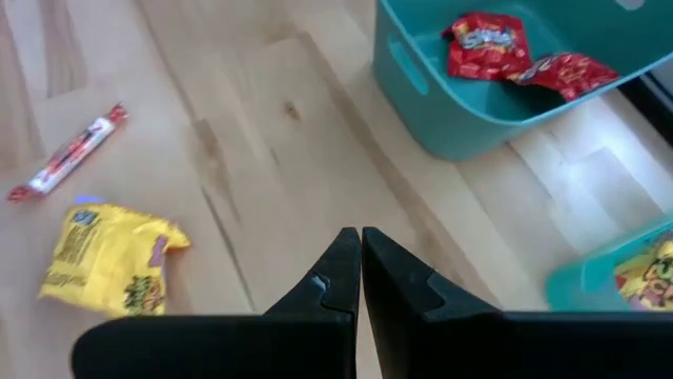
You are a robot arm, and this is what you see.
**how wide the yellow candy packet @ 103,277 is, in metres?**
approximately 0.063 metres

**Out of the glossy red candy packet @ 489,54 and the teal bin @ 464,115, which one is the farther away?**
the glossy red candy packet

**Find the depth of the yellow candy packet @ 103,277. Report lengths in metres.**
approximately 0.193 metres

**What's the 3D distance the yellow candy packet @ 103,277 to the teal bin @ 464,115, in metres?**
approximately 0.224 metres

